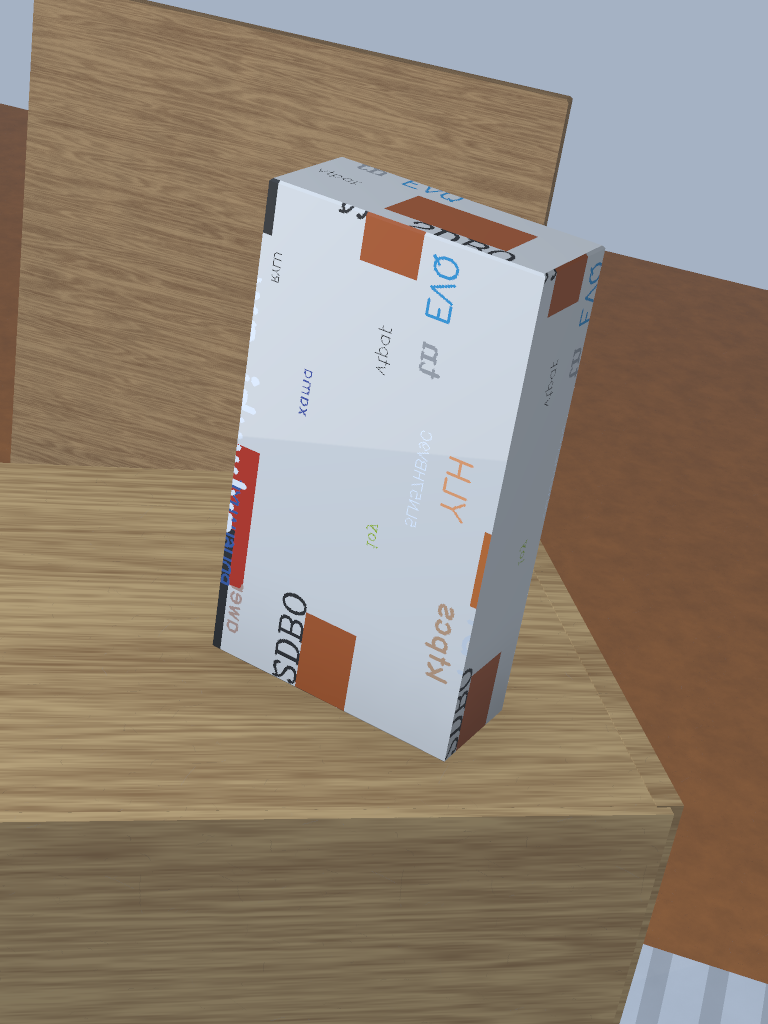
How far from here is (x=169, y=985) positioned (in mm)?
511

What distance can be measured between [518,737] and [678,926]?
6.695 feet

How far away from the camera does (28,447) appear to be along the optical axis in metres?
2.907

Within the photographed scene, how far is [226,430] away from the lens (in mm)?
2777

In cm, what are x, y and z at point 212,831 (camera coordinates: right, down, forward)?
(-4.9, 9.1, 48.4)

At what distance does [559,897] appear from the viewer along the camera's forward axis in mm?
525

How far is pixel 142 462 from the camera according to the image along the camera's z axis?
285.2 cm

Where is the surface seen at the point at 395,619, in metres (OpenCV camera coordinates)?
(0.003, 0.033, 0.513)

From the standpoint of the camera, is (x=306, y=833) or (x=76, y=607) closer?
(x=306, y=833)

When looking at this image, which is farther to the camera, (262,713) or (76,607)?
(76,607)

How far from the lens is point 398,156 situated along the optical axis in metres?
2.493

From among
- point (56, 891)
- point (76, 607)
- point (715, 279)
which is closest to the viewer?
point (56, 891)

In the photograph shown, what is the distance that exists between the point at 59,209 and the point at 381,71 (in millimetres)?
591

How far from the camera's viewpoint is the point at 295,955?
51.5 centimetres

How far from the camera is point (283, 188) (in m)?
0.481

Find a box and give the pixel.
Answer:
(398, 445)

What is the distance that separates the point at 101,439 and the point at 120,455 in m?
0.042

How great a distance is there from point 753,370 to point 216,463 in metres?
2.070
